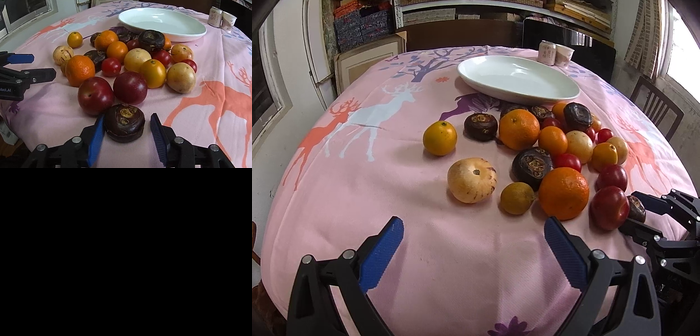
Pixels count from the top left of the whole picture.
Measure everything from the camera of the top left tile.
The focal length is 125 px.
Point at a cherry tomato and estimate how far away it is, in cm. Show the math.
Position in the image: (111, 66)
Endpoints: (101, 67), (121, 67)
Apparent size = 121 - 101 = 20 px
Real size ≈ 3.0 cm
Depth = focal length × real size / apparent size = 125 × 3.0 / 20 = 18.8 cm
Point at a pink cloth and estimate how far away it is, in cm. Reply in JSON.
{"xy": [219, 139], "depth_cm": 10.3}
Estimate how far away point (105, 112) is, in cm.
11.9
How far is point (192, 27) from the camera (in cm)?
32.1
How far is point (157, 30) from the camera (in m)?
0.310
